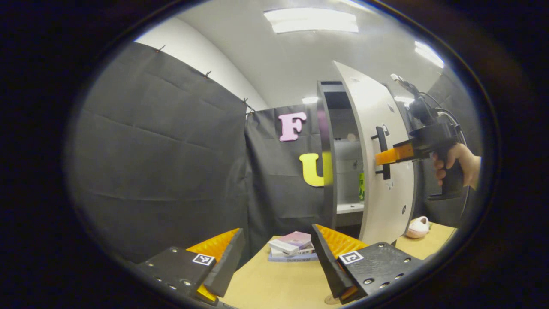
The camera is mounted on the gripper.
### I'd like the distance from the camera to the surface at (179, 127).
67.9 cm

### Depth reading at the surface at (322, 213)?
92.1 cm

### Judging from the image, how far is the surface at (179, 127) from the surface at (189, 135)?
10.1 cm

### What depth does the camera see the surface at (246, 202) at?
110.4 cm

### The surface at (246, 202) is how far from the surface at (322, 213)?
63.4 cm

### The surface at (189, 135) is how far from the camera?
75.8 cm

